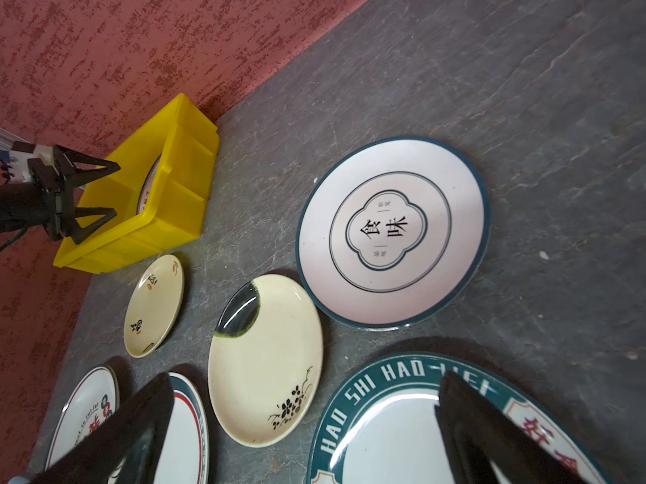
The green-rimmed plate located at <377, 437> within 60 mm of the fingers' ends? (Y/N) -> N.
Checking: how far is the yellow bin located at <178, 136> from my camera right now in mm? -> 437
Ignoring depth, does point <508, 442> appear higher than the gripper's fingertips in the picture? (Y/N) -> N.
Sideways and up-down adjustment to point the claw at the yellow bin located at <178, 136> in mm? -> left by 193; up by 23
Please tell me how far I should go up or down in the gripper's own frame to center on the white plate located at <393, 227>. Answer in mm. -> down by 23
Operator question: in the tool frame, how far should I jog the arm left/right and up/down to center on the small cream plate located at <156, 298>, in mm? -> left by 239; down by 207
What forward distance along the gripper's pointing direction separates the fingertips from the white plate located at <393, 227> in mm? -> 172
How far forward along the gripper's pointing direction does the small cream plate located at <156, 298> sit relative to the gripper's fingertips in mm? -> 306
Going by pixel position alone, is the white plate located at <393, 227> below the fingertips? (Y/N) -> N.
